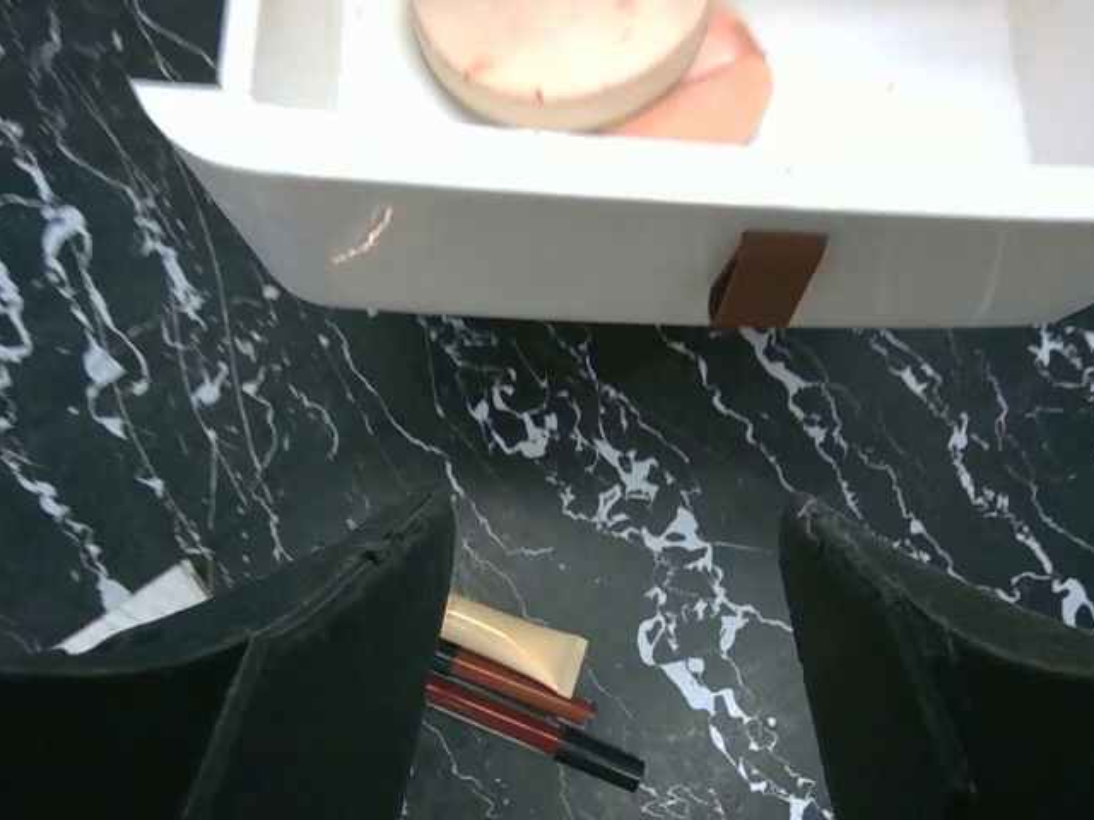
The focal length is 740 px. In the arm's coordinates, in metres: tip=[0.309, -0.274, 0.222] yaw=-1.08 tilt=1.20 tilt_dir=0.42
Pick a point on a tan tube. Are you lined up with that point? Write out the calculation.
Tan tube: at (515, 641)
Going straight down, the gripper lands at: (542, 590)
Gap right in the image ≈ -0.011 m
Gap up in the image ≈ -0.023 m
Image right, in the arm's axes = (cos(yaw), sin(yaw)) = (cos(-1.08), sin(-1.08)) = (0.471, -0.882)
Image up, in the arm's axes = (-sin(yaw), cos(yaw)) = (0.882, 0.471)
Move = gap right × image right + gap up × image up = -0.011 × (0.471, -0.882) + (-0.023) × (0.882, 0.471) = (-0.025, -0.001) m
Goal = tip + move = (0.309, -0.274) + (-0.025, -0.001) = (0.284, -0.275) m
Length of the move = √((-0.025)² + (-0.001)²) = 0.025 m
Lined up (within 0.02 m)? 0.025 ≥ 0.02, so no
